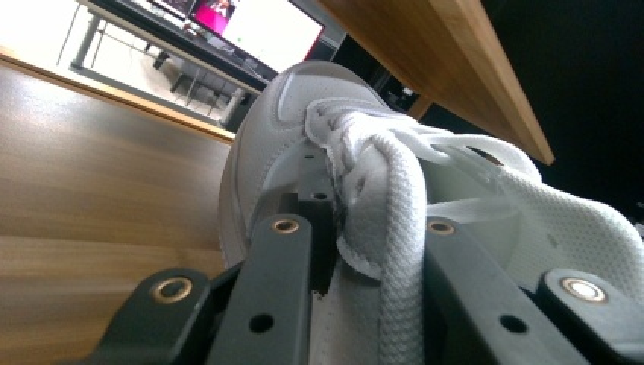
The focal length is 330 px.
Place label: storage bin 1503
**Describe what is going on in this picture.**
A dark gripper is positioned at a piece of footwear, with wooden boards on either side. In the background there is a lit screen and some dark furniture on a pale floor.

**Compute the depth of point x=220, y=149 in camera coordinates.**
About 33.9 centimeters.

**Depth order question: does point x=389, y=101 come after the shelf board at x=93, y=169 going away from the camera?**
Yes.

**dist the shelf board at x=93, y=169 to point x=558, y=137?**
About 131.5 centimeters.

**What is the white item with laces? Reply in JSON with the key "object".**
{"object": "shoe"}

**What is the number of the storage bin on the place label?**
The storage bin number is 1503.

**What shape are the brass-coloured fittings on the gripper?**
They are round, like small rings.

